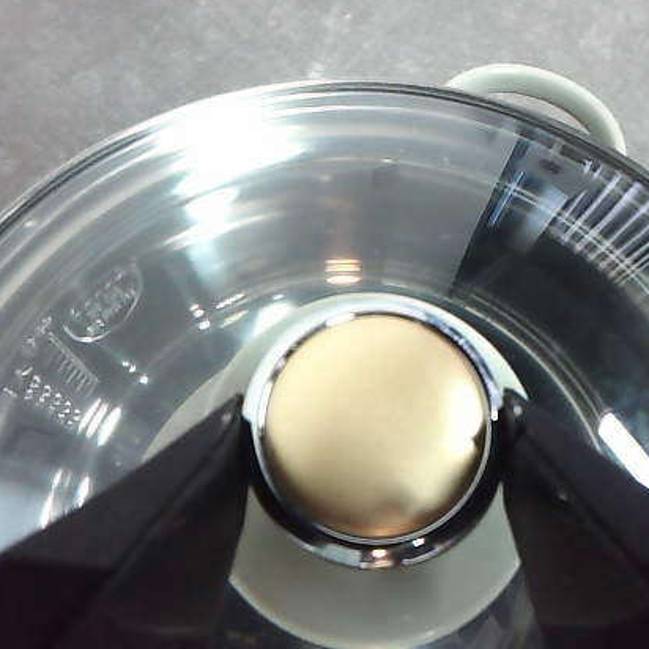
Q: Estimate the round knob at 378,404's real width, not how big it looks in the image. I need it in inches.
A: ~1.4in
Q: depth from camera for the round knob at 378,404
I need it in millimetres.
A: ~113mm
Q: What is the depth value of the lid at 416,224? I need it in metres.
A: ~0.243m
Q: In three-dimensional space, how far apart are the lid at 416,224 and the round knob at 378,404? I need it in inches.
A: ~5.4in
